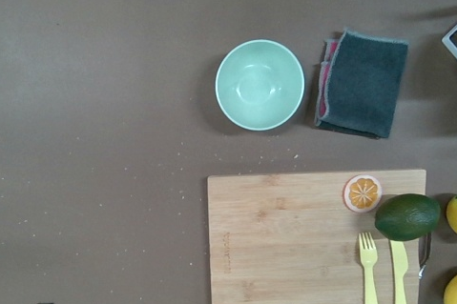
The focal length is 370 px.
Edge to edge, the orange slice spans 5.7 cm.
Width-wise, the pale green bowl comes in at 11.8 cm.
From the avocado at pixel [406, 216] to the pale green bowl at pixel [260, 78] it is 27.8 cm.
